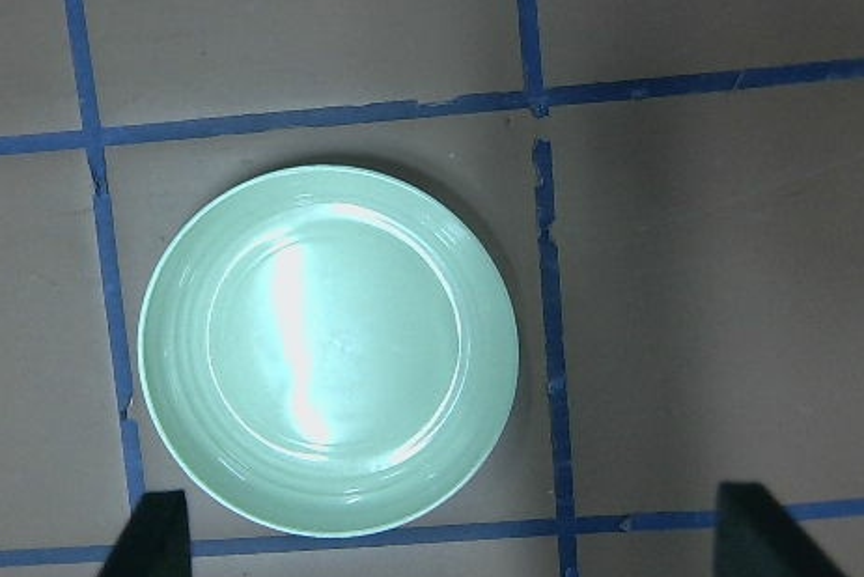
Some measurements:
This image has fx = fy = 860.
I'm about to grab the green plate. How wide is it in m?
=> about 0.207 metres
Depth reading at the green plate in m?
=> about 0.481 metres
